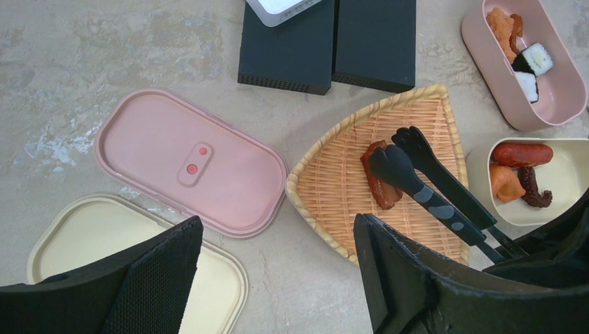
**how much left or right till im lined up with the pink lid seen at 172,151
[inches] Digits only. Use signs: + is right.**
-4.6

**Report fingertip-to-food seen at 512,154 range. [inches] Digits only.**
12.9

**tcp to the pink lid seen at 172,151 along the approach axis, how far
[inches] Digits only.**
5.2

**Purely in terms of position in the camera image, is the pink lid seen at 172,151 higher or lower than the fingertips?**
higher

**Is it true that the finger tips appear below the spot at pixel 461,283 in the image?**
no

